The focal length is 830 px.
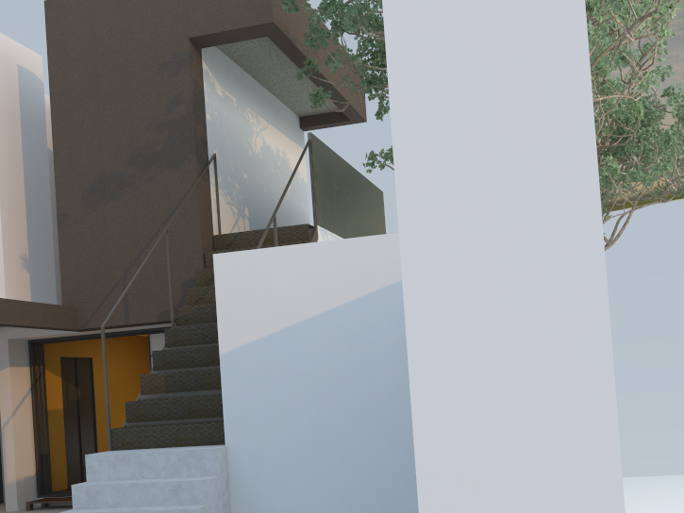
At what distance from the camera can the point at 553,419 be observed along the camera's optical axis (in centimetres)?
190

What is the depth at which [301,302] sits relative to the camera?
6.42 meters

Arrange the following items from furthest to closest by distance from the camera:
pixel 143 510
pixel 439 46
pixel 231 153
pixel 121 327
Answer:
pixel 231 153, pixel 121 327, pixel 143 510, pixel 439 46

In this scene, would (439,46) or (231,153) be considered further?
(231,153)

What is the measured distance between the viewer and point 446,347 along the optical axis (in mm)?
1999

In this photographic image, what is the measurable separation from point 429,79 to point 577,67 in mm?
354

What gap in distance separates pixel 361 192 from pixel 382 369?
5.35 metres

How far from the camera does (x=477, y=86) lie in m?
2.06

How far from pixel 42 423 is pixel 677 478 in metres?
9.72

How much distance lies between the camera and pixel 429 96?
2.09 metres

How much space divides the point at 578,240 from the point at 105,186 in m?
8.27

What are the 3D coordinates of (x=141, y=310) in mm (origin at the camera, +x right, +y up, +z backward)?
(-2180, -600, -9227)

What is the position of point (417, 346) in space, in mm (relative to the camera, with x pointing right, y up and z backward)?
(184, -219, -2021)

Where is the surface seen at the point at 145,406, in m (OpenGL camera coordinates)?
(-1.69, -1.29, -7.16)

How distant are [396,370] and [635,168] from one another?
856 cm

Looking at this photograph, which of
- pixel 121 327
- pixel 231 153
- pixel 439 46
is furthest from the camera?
pixel 231 153

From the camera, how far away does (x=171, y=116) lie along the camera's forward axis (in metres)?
9.41

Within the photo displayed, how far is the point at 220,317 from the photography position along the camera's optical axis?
6.60 meters

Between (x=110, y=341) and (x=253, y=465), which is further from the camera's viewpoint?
(x=110, y=341)

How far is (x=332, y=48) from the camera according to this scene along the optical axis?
11.3 m

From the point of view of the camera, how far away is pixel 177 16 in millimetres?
9534

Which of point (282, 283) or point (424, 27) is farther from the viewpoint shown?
point (282, 283)

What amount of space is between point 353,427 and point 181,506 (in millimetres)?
1387
